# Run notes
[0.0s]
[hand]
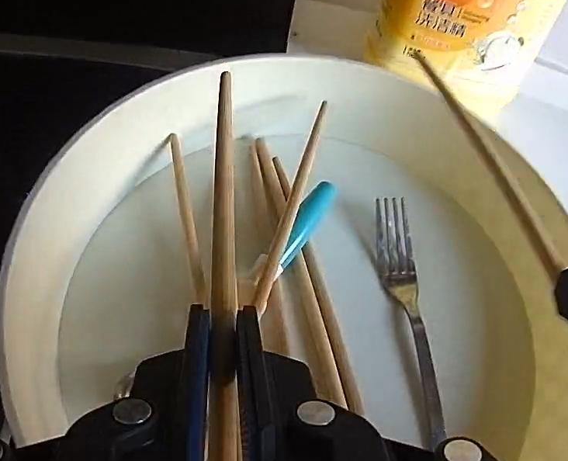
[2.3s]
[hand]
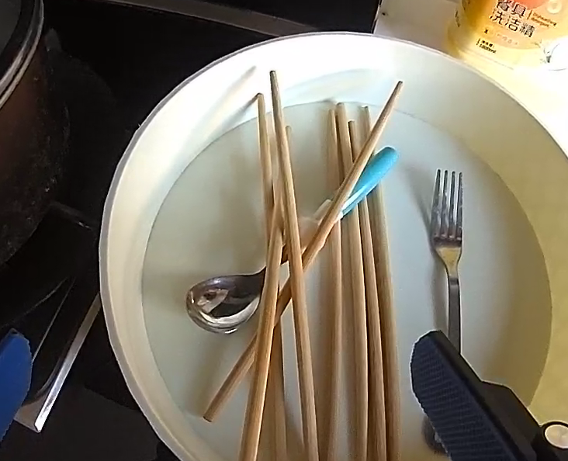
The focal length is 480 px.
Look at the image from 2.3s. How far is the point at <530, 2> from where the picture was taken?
290mm.
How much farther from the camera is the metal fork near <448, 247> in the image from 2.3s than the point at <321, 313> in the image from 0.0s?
50mm.
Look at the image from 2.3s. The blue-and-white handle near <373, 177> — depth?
278mm.
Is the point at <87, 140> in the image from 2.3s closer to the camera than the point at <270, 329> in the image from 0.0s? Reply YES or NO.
NO.
